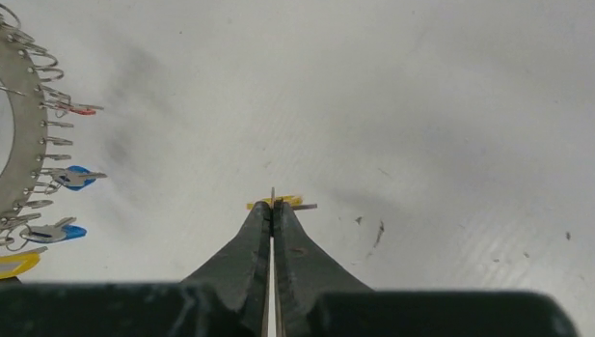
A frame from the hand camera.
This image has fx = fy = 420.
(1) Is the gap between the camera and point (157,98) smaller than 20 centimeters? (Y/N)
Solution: N.
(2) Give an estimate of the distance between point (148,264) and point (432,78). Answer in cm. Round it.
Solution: It's about 26 centimeters.
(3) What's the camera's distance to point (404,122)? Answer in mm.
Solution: Approximately 275 millimeters.
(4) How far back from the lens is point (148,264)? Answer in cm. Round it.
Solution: Estimated at 33 centimeters.
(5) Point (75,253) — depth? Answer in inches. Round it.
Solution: About 14 inches.
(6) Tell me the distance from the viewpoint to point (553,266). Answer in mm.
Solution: I'd say 241 millimeters.
